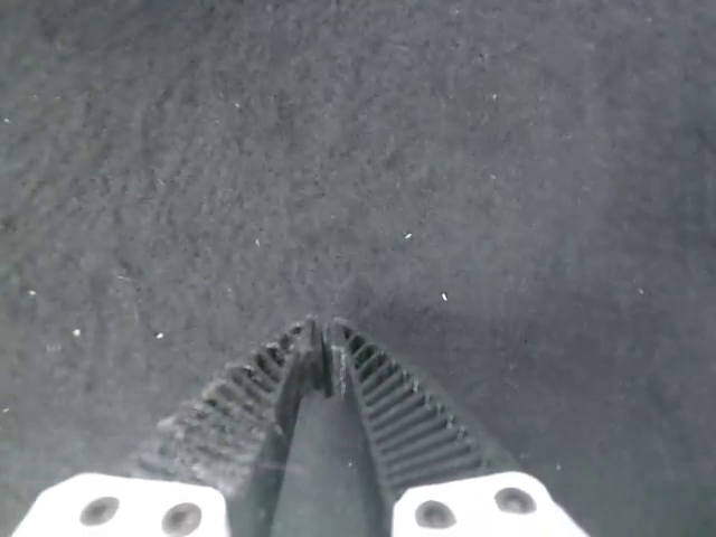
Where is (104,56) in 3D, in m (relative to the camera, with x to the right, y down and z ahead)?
(-0.068, -0.056, 0.140)

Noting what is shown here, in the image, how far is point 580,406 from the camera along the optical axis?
0.133 m

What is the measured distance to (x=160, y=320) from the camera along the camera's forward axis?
13.6 cm

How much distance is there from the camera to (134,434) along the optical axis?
0.134 m

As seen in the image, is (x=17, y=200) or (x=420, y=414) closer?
(x=420, y=414)

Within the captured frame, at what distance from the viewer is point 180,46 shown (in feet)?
0.459

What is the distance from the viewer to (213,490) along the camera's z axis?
0.076 metres

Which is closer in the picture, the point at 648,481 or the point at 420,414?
the point at 420,414

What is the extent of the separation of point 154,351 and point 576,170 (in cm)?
12.3

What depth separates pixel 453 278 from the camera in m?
0.136

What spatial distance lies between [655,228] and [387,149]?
7.4 centimetres

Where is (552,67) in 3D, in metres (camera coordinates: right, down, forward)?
(0.054, -0.052, 0.138)

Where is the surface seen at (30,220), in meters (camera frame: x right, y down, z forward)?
(-0.086, -0.011, 0.138)

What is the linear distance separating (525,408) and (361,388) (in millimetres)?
55

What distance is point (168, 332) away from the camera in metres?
0.136

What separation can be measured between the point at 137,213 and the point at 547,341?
4.53 inches

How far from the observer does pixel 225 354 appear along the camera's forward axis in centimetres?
13.5

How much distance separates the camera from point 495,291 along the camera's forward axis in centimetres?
13.6

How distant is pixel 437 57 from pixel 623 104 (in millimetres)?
52
